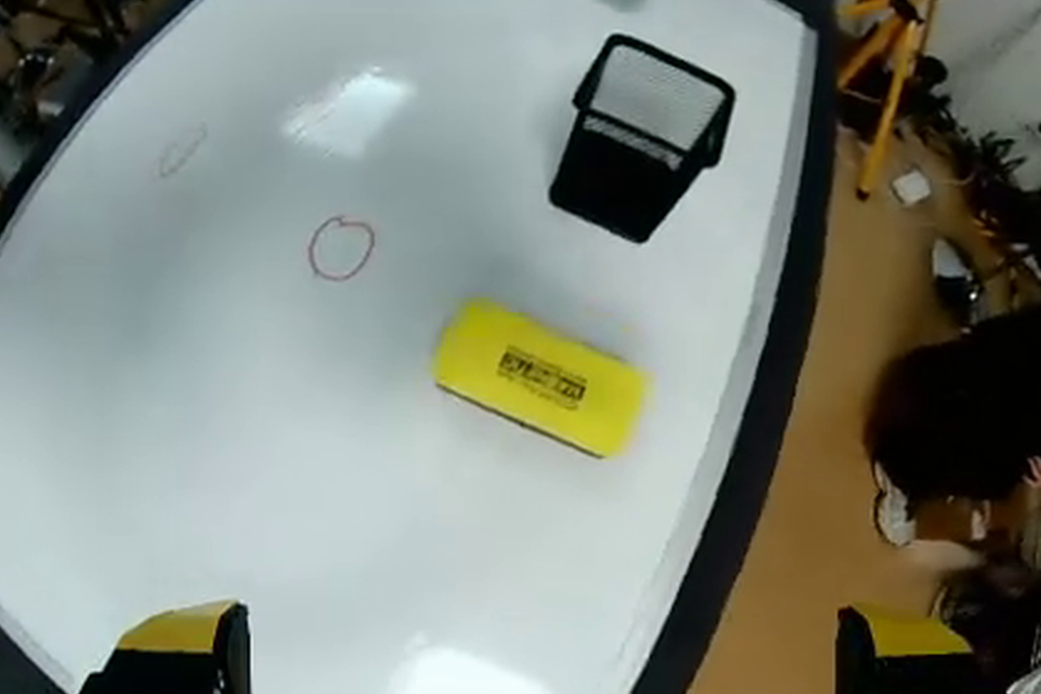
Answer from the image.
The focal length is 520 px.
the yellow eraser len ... 10.9 cm
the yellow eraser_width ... 4.8 cm
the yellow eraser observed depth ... 26.9 cm
